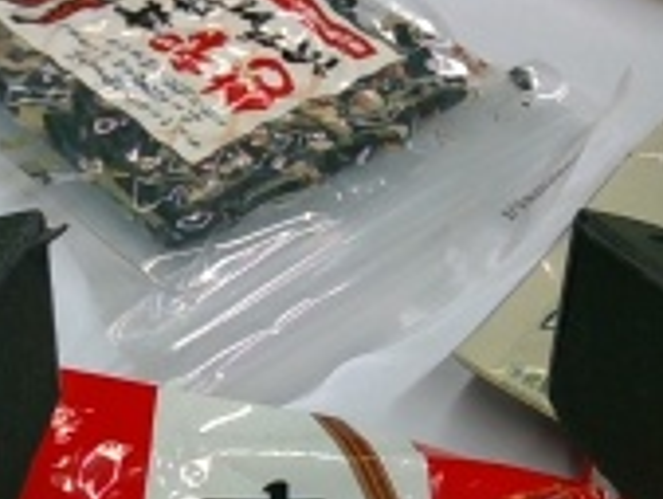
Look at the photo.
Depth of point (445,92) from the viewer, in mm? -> 296
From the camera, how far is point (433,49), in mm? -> 314
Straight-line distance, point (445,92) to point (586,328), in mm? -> 201
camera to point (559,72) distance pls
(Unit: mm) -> 330
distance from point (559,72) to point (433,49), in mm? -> 51
